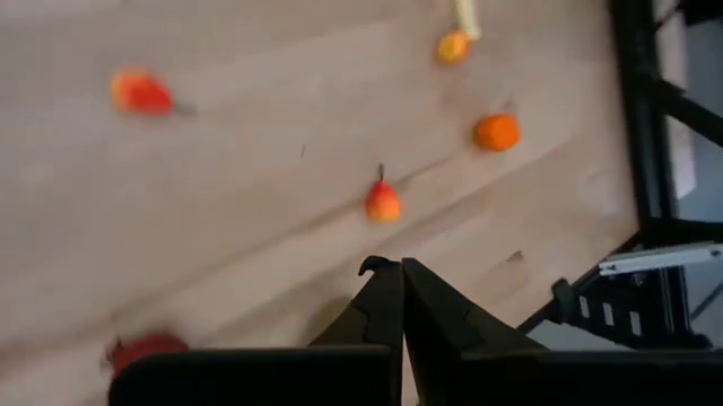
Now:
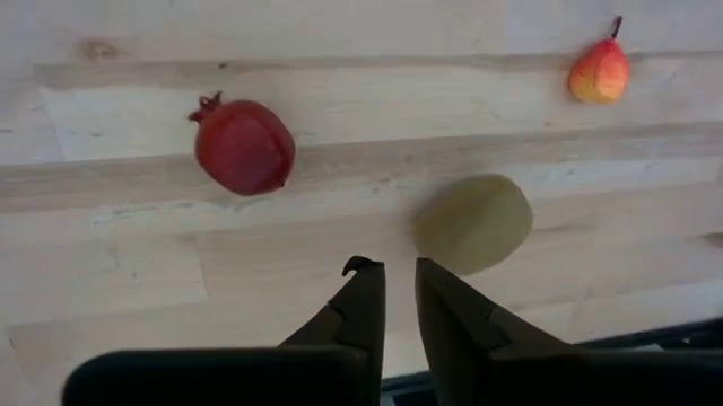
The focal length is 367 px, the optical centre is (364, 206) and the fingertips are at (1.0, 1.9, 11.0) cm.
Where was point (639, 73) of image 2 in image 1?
[411, 187]
